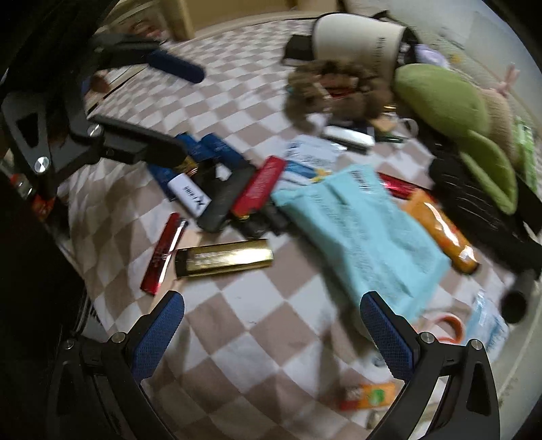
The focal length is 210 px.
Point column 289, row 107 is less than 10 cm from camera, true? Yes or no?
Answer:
no
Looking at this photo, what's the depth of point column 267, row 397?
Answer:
12.3 cm
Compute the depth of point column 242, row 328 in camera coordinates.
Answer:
15.0 cm
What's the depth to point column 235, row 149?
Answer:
22.6 cm
